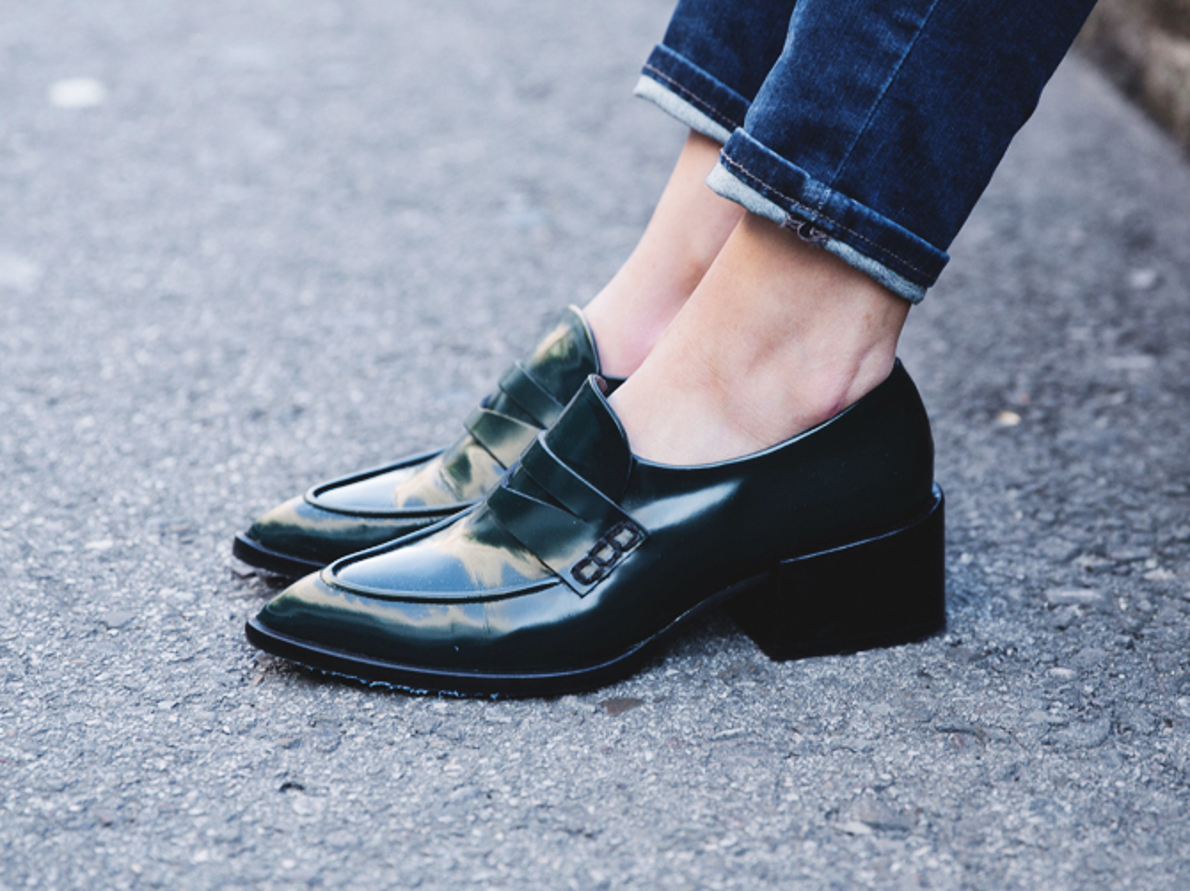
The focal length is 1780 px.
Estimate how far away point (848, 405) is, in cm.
68.5
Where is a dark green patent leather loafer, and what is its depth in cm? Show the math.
Pixel: (642, 561)
Opposite edges: (247, 636), (940, 503)
Size in the image = √((940 − 247)² + (636 − 503)²) = 706 px
True size ≈ 27.1 cm
Distance = focal length × true size / size in the image = 1780 × 27.1 / 706 = 68.3 cm
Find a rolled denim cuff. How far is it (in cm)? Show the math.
Pixel: (826, 217)
Opposite edges: (720, 155), (935, 279)
Size in the image = √((935 − 720)² + (279 − 155)²) = 248 px
True size ≈ 9.0 cm
Distance = focal length × true size / size in the image = 1780 × 9.0 / 248 = 64.6 cm
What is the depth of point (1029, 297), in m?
1.057
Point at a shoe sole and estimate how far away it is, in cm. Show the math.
Pixel: (759, 607)
Opposite edges: (247, 639), (940, 581)
Size in the image = √((940 − 247)² + (639 − 581)²) = 695 px
True size ≈ 27.7 cm
Distance = focal length × true size / size in the image = 1780 × 27.7 / 695 = 70.9 cm
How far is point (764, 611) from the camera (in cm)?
71.1
